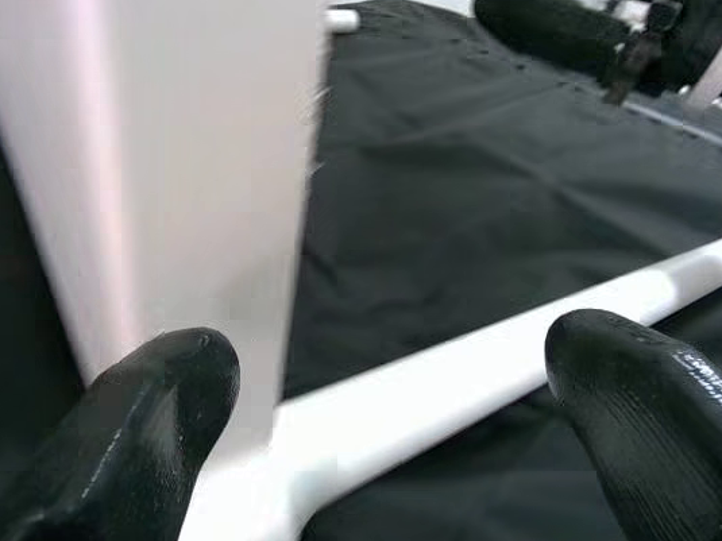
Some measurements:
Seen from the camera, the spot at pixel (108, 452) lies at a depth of 60 millimetres.
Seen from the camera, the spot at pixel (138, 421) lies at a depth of 65 millimetres.
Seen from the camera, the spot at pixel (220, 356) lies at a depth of 93 millimetres.
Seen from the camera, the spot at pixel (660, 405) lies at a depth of 71 millimetres.
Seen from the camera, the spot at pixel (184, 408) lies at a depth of 77 millimetres.
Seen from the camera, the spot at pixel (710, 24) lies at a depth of 222 millimetres.
